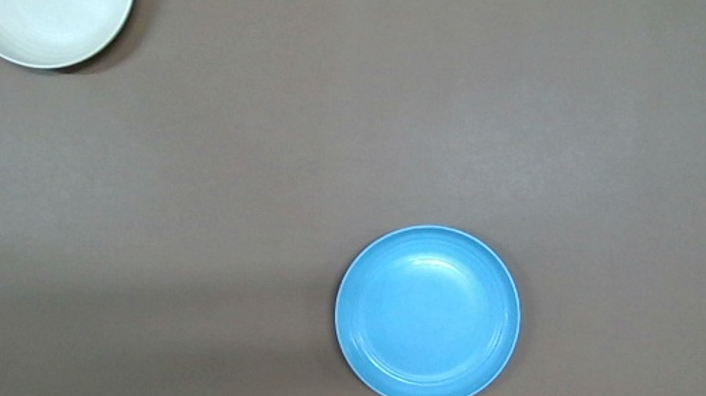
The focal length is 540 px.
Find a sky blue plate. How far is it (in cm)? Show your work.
Location: (427, 302)
Endpoints: (335, 316), (519, 316)
Apparent size = 519 - 335 = 184 px
Physical size: about 19.7 cm
Distance from the camera = focal length * physical size / apparent size = 540 * 19.7 / 184 = 57.8 cm
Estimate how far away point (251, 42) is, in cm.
57.2
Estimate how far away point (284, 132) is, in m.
0.580
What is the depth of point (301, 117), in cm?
57.8
